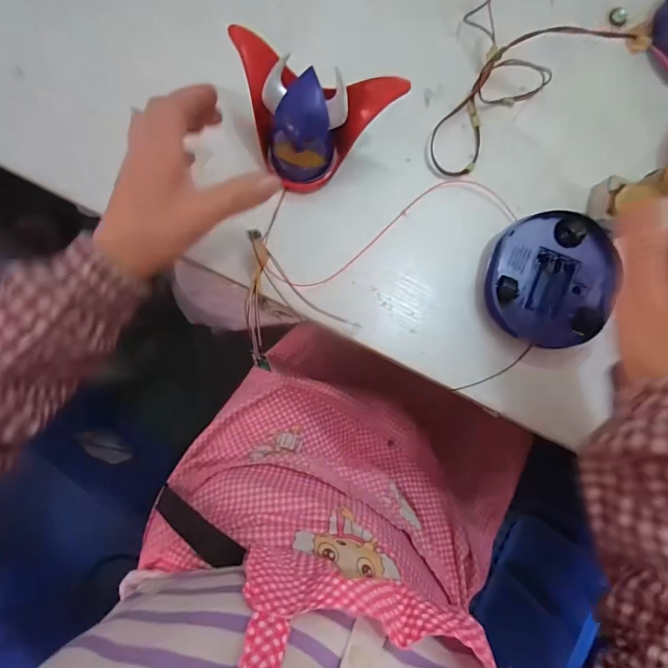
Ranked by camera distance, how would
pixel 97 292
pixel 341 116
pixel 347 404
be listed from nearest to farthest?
pixel 97 292
pixel 341 116
pixel 347 404

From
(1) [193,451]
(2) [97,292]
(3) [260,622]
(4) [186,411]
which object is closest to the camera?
(3) [260,622]

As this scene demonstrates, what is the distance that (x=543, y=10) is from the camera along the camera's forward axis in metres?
0.393

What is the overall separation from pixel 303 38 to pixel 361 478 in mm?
436

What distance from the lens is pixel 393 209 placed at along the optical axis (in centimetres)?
39.5

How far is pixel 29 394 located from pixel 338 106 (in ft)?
0.921

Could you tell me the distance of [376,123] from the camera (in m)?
0.382

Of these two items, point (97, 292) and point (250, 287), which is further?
point (250, 287)

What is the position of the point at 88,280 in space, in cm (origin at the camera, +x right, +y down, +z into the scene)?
(-14.1, -3.1, 24.6)

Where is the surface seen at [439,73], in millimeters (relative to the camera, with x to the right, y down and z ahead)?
(95, -234, 382)

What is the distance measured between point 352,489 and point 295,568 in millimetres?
175

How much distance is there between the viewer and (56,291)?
23.9 cm

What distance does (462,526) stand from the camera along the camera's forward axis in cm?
49.9

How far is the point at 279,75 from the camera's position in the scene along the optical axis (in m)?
0.302

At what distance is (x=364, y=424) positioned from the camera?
54.8 centimetres

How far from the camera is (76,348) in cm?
25.2

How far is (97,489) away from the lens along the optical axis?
2.406ft

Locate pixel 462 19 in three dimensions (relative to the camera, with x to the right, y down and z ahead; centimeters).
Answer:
(11.6, -28.4, 38.4)

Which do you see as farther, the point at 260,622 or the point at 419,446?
the point at 419,446

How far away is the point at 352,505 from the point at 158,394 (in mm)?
761

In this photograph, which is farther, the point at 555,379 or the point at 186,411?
the point at 186,411

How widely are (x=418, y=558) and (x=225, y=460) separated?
0.227 m

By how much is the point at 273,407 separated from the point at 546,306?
1.004ft
